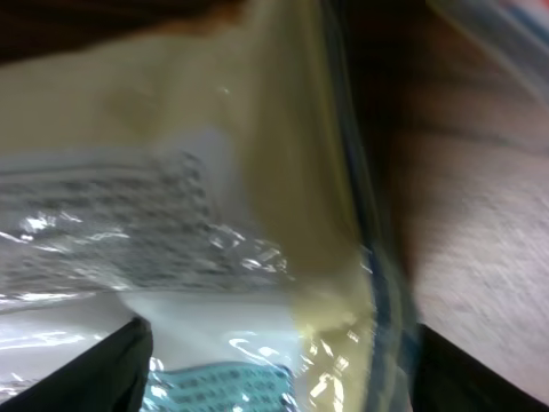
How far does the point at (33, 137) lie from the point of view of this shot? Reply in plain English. The camera sees the point at (33, 137) at a depth of 3.5 in.
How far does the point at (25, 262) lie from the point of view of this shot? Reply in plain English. The camera sees the point at (25, 262) at a depth of 4.1 in.
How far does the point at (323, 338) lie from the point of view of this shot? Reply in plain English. The camera sees the point at (323, 338) at a depth of 4.1 in.
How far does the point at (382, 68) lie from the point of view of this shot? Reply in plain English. The camera sees the point at (382, 68) at a depth of 2.9 in.
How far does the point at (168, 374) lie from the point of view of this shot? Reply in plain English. The camera sees the point at (168, 374) at a depth of 4.6 in.
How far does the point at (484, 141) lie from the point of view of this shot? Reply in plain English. The camera sees the point at (484, 141) at a depth of 3.0 in.
